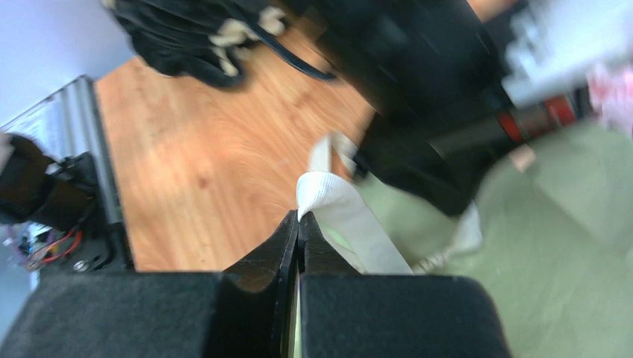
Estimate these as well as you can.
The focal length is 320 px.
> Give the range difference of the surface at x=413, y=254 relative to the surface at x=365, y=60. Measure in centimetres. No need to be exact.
10
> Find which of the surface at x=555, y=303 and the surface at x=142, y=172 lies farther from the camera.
surface at x=142, y=172
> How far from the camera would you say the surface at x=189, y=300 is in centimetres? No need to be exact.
3
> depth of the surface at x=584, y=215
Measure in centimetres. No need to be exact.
21
